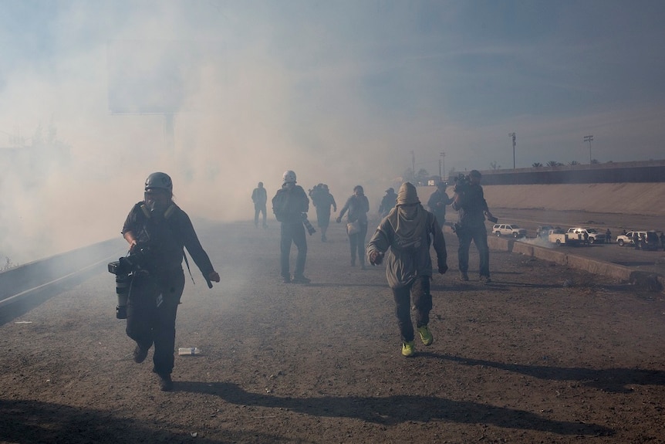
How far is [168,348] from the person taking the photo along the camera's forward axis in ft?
16.2

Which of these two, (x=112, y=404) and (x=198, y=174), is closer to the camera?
(x=112, y=404)

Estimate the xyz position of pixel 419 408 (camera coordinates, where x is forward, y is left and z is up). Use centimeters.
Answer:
(441, -66, -143)

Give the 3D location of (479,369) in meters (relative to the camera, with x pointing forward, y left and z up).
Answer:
(5.39, -1.37, -1.38)

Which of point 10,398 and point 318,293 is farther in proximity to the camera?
point 318,293

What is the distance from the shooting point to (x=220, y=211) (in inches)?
1528

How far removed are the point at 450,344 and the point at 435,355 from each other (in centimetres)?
51

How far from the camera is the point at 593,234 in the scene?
1752cm

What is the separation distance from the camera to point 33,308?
9.01 metres

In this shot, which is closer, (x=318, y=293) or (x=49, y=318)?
(x=49, y=318)

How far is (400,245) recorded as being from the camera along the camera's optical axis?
230 inches

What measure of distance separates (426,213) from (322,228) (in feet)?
45.7

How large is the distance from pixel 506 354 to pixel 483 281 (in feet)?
15.1

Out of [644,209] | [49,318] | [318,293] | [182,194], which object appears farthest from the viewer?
[182,194]

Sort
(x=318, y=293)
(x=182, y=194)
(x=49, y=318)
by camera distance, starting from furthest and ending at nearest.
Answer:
(x=182, y=194) > (x=318, y=293) > (x=49, y=318)

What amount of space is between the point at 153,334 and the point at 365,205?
27.4 ft

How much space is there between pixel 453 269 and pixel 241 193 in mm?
32973

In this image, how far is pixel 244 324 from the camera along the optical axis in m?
7.50

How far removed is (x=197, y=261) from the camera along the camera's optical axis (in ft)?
17.3

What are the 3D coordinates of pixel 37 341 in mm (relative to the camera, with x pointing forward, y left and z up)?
(6746, 3448, -1397)

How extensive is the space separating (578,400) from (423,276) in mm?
1840

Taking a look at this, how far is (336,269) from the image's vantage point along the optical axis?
12977 mm

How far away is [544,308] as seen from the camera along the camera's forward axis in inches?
318
